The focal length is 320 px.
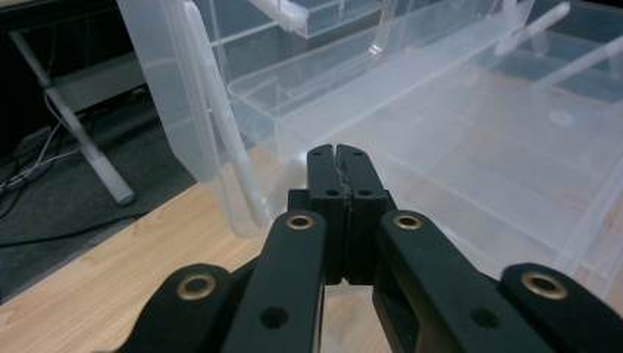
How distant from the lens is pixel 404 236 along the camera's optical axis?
74mm

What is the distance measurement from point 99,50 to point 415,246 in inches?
73.28

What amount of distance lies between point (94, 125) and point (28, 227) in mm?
661

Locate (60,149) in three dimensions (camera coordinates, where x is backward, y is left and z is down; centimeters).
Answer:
(-149.2, 117.9, -12.6)

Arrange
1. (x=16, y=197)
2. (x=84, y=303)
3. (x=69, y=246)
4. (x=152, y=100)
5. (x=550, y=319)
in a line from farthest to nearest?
1. (x=152, y=100)
2. (x=16, y=197)
3. (x=69, y=246)
4. (x=84, y=303)
5. (x=550, y=319)

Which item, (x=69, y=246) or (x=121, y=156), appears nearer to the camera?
(x=69, y=246)

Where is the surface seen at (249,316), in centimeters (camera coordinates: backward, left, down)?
(-5.2, 1.0, 2.3)

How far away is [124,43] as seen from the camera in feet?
5.20

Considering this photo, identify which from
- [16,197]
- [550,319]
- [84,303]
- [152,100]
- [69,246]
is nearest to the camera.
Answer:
[550,319]

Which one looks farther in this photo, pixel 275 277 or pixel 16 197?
pixel 16 197

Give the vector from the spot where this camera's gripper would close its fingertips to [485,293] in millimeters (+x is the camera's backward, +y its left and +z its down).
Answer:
(56, -20, 14)

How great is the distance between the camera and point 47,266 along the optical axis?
106.1cm

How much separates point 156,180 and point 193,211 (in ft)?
3.65

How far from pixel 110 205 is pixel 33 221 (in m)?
0.28

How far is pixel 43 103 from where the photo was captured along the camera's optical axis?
144.7cm

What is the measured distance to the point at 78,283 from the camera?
0.997ft

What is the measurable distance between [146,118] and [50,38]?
504 millimetres

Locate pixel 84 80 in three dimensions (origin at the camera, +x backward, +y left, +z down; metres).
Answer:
(-1.278, 0.914, -0.388)

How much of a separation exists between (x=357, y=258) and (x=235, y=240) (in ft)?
0.86

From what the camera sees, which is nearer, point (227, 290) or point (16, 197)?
point (227, 290)

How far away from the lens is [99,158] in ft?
4.59

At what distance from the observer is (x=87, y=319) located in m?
0.28

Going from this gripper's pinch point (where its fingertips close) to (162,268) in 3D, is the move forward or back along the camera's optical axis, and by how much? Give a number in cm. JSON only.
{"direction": "forward", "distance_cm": 20.0}

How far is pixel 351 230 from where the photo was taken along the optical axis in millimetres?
88

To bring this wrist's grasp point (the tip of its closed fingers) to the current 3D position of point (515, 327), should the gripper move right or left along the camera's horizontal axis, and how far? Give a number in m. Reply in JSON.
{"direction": "right", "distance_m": 0.021}

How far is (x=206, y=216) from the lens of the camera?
358 mm

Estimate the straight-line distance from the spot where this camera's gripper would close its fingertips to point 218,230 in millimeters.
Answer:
262
